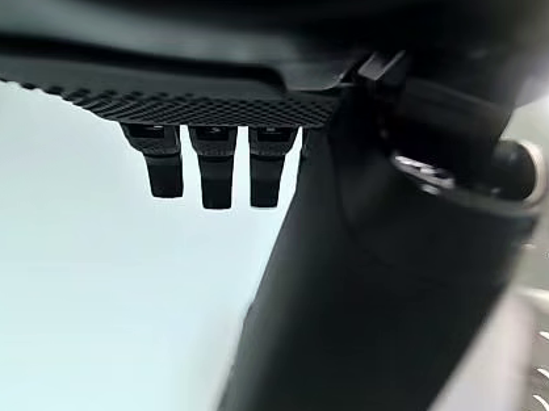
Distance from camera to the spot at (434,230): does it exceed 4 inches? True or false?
False
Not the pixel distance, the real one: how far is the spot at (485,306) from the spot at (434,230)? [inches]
0.7 inches
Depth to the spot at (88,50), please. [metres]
0.060 metres
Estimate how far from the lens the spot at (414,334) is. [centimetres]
7.3 centimetres
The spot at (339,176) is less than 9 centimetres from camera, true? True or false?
True
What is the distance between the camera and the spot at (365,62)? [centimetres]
6.3 centimetres
